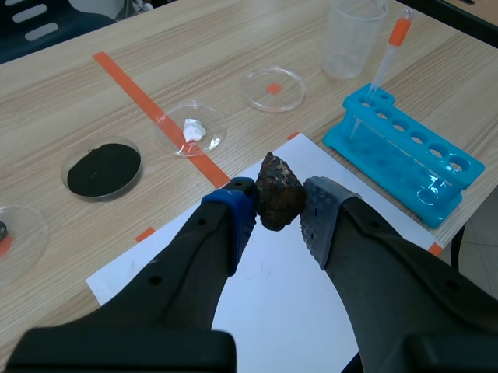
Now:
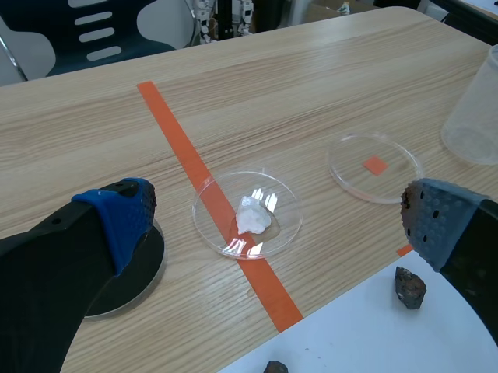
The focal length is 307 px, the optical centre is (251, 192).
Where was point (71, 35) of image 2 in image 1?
[4, 16]
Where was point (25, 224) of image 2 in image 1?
[44, 160]
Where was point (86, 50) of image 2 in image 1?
[24, 31]
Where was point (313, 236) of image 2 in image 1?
[234, 137]
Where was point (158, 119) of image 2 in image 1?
[116, 79]
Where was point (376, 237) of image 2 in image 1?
[274, 132]
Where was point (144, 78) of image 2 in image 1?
[96, 49]
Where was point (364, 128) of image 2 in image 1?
[267, 64]
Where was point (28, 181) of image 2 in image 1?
[35, 134]
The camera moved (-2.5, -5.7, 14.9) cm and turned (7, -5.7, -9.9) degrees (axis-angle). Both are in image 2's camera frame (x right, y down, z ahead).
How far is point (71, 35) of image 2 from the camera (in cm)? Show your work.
Match in image 1: (4, 16)
Lens distortion: small
Corrected for the turn = (4, 16) rotated by (-7, 5.7, 9.9) degrees = (90, 40)
Parallax in x = 90 − 71 = 19 px
Pixels from centre = 90 − 251 = -161 px
Depth = (focal length × move right − pixels from centre × move ahead) / parallax = (307 × (-2.5) − (-161) × 14.9) / 19 = (-767.5 − (-2398.9)) / 19 = 1631.4 / 19 = 85.9 cm
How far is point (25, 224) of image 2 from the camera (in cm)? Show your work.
Match in image 1: (44, 160)
Lens distortion: small
Corrected for the turn = (44, 160) rotated by (-7, 5.7, 9.9) degrees = (92, 168)
Parallax in x = 92 − 25 = 67 px
Pixels from centre = 92 − 251 = -159 px
Depth = (focal length × move right − pixels from centre × move ahead) / parallax = (307 × (-2.5) − (-159) × 14.9) / 67 = (-767.5 − (-2369.1)) / 67 = 1601.6 / 67 = 23.9 cm
